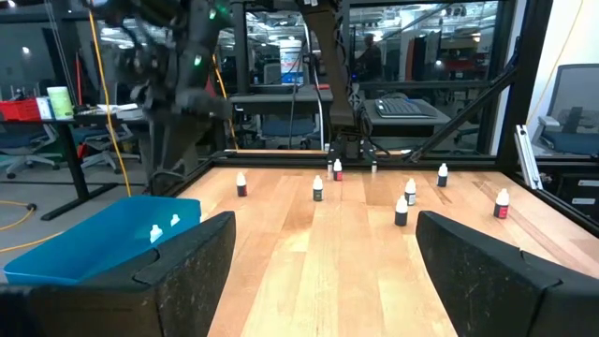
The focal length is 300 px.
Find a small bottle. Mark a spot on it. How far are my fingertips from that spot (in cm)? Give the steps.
Where the fingertips would meet: pixel (330, 224), depth: about 11.0 cm
Small bottle: pixel (502, 202), depth: about 49.7 cm
Forward = object depth - fingertip depth = 49.7 - 11.0 = 38.7 cm
Right of the fingertips: about 32.1 cm
Down from the fingertips: about 3.3 cm
Total distance = sqrt(forward^2 + right^2 + down^2) = sqrt(38.7^2 + 32.1^2 + 3.3^2) = 50.4 cm
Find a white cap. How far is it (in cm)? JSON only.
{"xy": [402, 202], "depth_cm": 49.6}
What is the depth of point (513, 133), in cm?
67.1
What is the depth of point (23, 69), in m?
3.318
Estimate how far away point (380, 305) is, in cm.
32.6
